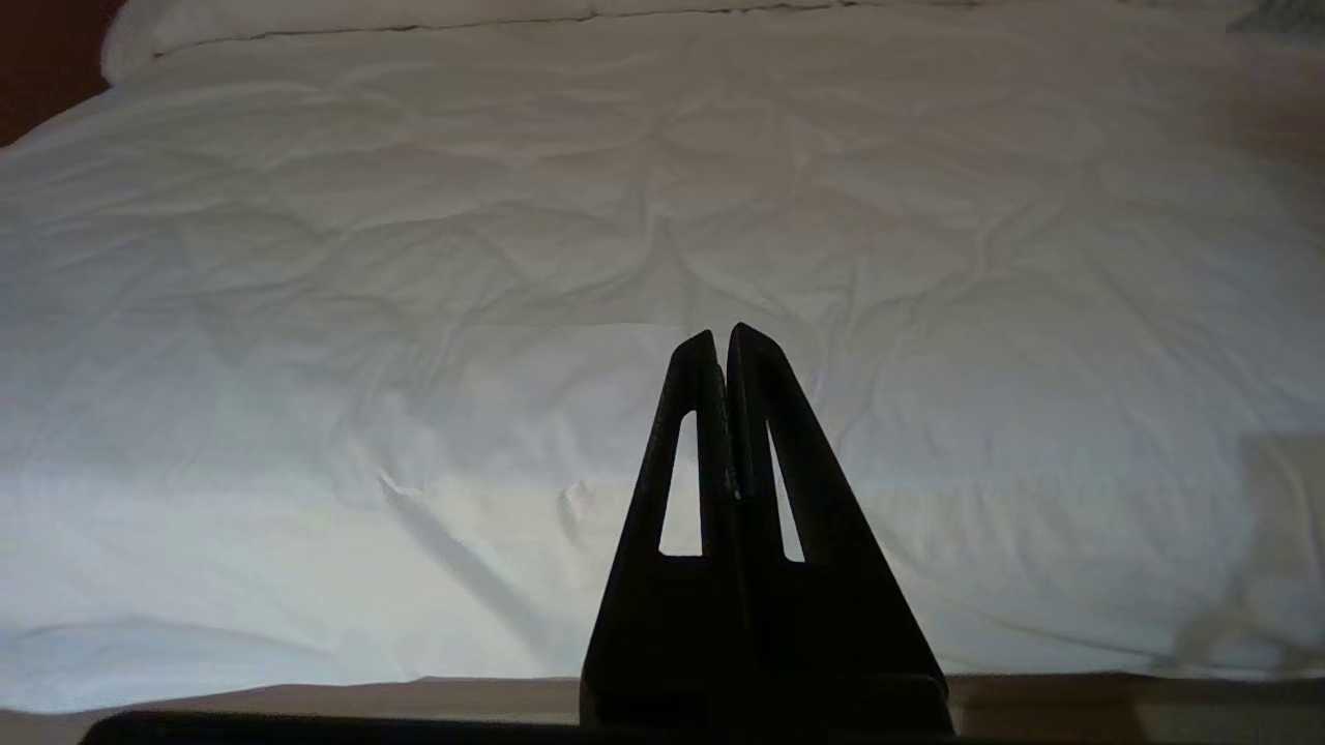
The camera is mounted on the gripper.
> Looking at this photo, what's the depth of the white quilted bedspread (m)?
0.504 m.
